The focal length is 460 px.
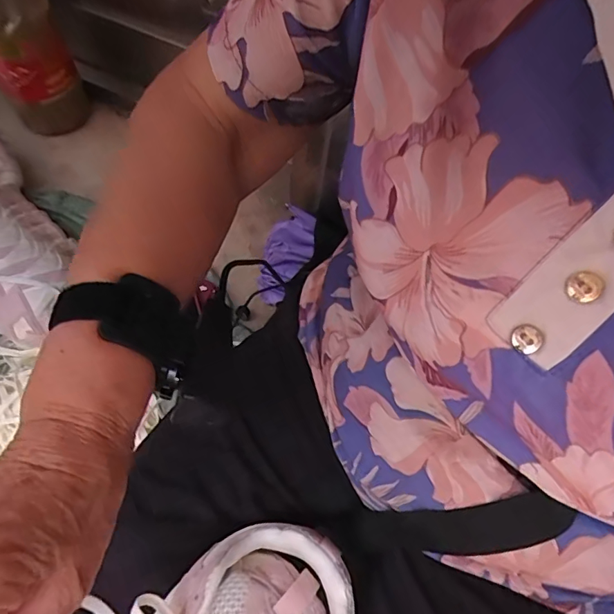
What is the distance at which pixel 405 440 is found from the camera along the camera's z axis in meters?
0.285

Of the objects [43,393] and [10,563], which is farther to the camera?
[43,393]

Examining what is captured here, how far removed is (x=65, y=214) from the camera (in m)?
0.911

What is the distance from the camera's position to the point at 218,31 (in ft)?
0.774

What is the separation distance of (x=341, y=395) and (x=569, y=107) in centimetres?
22.2

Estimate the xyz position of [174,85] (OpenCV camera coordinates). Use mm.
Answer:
(-71, -119, 245)

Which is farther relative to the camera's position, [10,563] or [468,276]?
[468,276]

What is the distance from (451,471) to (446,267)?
130 millimetres

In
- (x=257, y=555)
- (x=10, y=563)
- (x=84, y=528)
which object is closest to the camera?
(x=10, y=563)

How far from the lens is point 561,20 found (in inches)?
6.57

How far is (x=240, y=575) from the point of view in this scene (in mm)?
299

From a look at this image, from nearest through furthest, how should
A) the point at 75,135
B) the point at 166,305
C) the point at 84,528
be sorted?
the point at 84,528 < the point at 166,305 < the point at 75,135

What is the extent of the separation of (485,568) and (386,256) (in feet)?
0.730

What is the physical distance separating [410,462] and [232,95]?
0.238 m

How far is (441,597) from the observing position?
31.0 centimetres

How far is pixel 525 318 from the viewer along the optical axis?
195 millimetres

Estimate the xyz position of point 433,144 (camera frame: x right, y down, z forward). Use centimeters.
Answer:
(5.4, -6.9, 19.5)

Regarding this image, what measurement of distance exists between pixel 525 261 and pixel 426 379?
0.095 metres

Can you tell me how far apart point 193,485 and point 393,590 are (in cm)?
16.1

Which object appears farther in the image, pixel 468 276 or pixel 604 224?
pixel 468 276

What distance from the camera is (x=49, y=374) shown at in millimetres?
201

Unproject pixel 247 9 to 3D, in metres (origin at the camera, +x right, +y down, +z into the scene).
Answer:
(-0.029, -0.143, 0.221)

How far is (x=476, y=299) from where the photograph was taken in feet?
0.675
